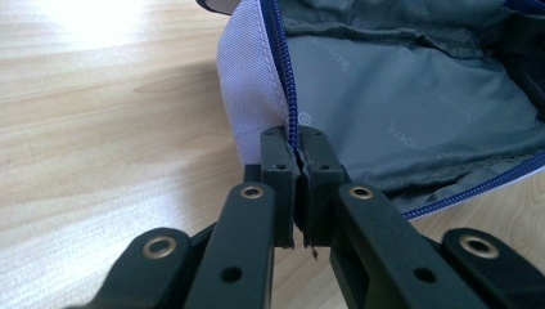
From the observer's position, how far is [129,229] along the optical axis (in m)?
0.160

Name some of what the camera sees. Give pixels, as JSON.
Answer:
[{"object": "pouch", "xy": [413, 97]}, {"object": "ribbed blue zip", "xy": [292, 84]}]

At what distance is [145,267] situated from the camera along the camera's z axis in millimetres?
54

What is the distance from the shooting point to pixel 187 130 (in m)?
0.206

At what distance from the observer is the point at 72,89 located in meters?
0.189

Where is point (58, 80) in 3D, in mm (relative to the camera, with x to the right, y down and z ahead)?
(-146, -51, 188)

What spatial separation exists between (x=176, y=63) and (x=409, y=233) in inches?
8.88

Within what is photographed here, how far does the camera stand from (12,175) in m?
0.152

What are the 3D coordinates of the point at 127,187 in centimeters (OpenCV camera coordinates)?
(-8.9, 2.0, 17.1)

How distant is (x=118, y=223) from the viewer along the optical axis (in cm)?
16.0

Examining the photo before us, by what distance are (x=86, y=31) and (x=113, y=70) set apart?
0.043m

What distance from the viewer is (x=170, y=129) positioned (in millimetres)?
201

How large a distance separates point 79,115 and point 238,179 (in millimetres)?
113

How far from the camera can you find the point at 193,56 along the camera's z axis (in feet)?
0.803

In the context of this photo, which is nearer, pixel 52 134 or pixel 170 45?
pixel 52 134

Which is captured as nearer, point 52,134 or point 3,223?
point 3,223

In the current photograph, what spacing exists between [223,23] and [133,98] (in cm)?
13.1

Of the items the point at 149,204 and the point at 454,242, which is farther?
the point at 149,204
